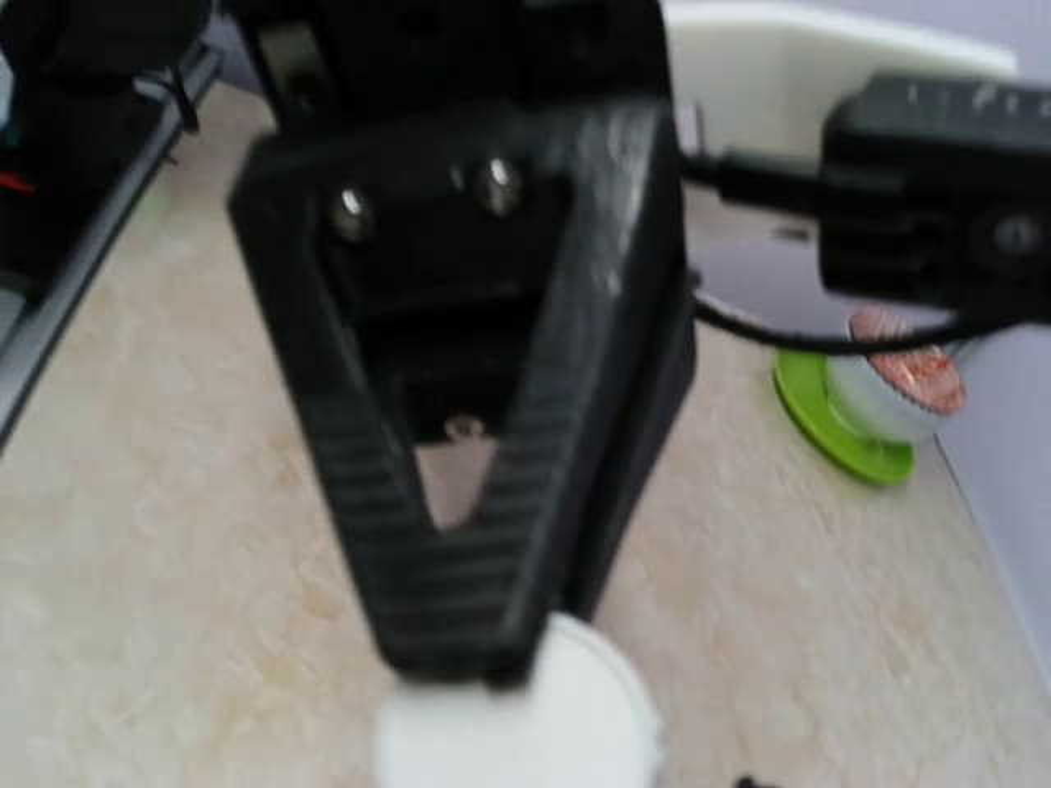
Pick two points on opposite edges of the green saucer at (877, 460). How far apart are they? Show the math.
Real span ≈ 14.3 cm
Opposite edges: (776, 355), (899, 483)
Span in pixels = sqrt((899 - 776)^2 + (483 - 355)^2) = 178 px
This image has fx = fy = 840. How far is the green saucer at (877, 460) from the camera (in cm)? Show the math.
Distance from the camera = focal length * real span / span in pixels = 840 * 14.3 / 178 = 67.5 cm
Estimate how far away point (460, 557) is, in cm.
8.5
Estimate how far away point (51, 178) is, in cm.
39.4
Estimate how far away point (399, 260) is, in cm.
11.6
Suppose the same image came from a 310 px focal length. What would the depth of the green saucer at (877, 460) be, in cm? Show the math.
Distance from the camera = focal length * real span / span in pixels = 310 * 14.3 / 178 = 24.9 cm
